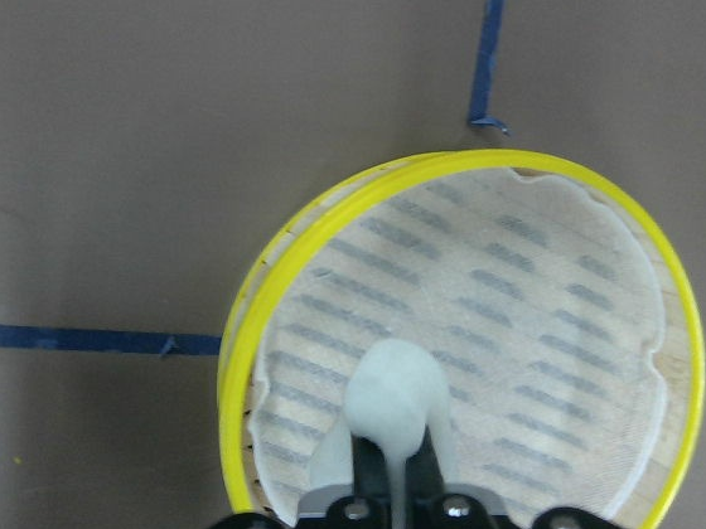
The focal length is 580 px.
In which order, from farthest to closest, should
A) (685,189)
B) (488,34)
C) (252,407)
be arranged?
1. (685,189)
2. (488,34)
3. (252,407)

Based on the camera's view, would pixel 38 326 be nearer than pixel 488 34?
Yes

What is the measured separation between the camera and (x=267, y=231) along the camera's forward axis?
0.277 m

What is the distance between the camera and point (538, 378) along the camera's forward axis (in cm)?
29.2

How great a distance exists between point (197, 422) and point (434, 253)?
138 millimetres

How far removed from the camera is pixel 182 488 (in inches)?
11.10

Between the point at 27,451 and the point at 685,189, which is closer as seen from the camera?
the point at 27,451

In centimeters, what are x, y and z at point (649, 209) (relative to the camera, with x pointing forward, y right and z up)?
(32.8, 16.5, 3.1)

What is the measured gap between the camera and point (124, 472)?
0.901 ft

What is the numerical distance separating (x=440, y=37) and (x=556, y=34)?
6.4 cm

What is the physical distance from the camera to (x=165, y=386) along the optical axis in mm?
274

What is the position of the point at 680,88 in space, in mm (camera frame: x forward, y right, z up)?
(324, 181, 98)

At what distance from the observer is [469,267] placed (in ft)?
0.901

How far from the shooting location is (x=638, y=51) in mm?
315

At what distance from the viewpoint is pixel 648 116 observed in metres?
0.321

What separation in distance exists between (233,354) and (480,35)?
0.650 feet

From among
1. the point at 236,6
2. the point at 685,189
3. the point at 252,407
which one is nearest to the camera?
the point at 252,407

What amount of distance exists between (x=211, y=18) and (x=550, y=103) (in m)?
0.175

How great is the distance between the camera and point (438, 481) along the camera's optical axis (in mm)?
128

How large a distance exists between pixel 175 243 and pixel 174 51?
86mm

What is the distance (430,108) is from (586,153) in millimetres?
92

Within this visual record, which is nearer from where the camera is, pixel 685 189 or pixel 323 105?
pixel 323 105

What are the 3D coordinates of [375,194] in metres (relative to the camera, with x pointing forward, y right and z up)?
(0.222, 0.008, 0.027)
